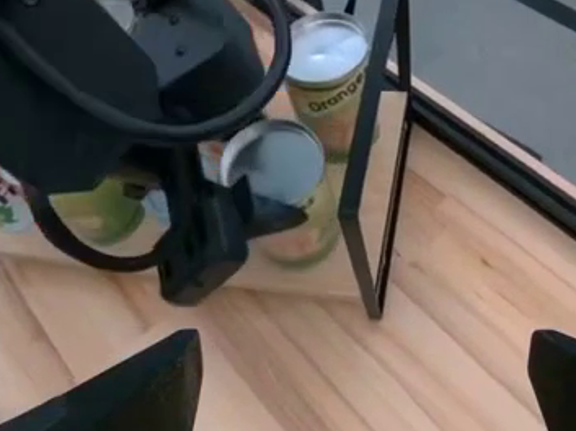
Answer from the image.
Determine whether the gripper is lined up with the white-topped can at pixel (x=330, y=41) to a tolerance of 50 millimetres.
No.

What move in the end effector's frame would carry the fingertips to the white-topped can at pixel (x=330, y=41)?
Left 6 millimetres, up 68 millimetres, forward 316 millimetres.

